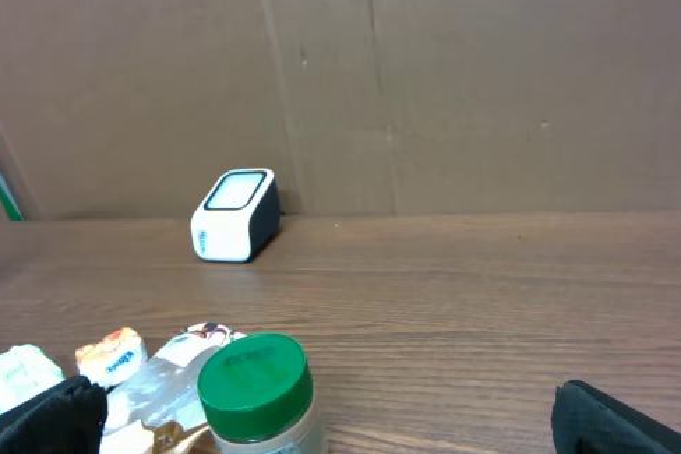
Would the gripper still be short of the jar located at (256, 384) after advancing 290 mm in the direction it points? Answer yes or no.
no
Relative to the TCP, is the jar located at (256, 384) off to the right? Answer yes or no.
no
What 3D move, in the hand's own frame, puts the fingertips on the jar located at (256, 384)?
left 47 mm, down 111 mm, forward 125 mm
